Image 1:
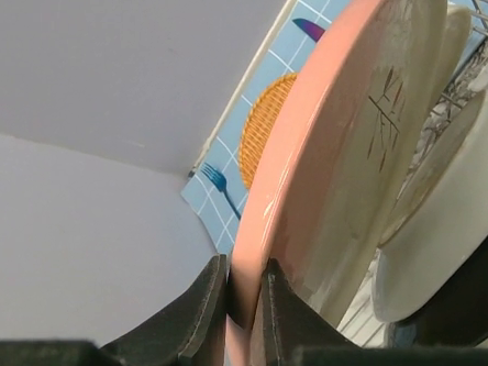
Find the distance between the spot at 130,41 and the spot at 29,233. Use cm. ~30.3 cm
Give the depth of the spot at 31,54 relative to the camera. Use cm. I'd estimate 59.7 cm.
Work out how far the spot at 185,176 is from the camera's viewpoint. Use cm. It's 83.8 cm away.
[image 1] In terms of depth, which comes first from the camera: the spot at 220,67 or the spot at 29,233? Looks like the spot at 29,233.
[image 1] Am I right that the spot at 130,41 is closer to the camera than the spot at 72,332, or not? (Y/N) N
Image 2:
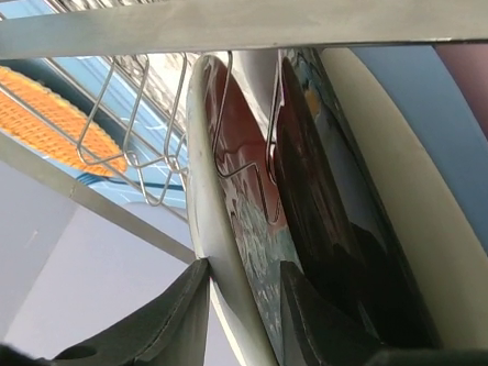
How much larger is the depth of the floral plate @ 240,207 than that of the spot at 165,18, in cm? by 6.1 cm
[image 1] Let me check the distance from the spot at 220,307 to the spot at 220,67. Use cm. 65.4 cm
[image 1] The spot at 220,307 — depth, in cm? Roughly 10.8 cm.
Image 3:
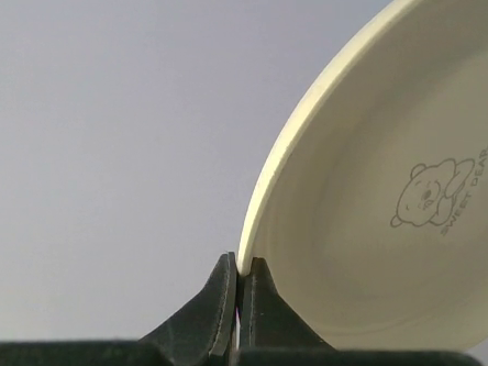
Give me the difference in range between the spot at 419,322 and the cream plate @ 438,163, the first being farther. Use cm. It's 3.8 cm farther away.
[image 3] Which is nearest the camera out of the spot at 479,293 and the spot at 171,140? Looks like the spot at 479,293.
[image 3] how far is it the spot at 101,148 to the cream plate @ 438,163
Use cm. Somewhere around 30.7 cm.
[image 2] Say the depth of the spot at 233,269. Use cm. Approximately 13.6 cm.
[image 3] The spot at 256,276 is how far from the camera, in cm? Roughly 11.9 cm from the viewpoint.
